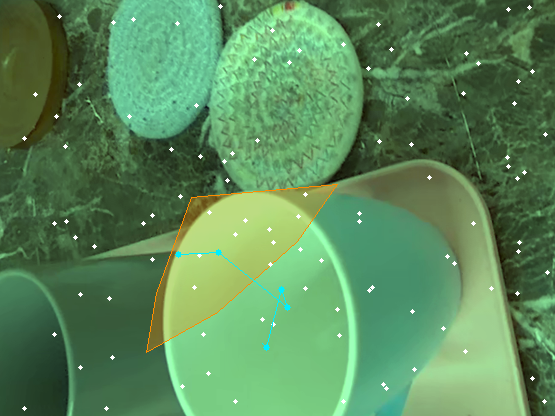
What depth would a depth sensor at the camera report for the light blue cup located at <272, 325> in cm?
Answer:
24.2 cm.
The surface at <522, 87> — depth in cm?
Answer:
23.6 cm.
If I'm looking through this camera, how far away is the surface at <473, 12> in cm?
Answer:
25.1 cm.
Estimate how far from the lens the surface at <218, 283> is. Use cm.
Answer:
22.8 cm.
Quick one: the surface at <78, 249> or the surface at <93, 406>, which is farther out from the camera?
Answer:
The surface at <78, 249>.
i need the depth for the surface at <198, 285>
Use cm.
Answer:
22.5 cm.
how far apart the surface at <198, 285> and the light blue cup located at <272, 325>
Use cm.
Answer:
3.6 cm.
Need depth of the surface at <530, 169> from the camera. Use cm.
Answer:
23.4 cm.
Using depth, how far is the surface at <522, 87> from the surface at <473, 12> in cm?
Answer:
4.3 cm.
